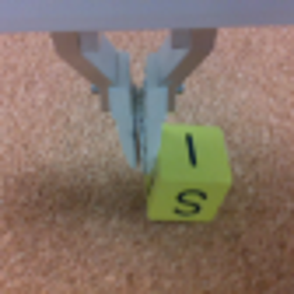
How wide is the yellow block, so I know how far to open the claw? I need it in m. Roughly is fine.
I'd say 0.03 m.
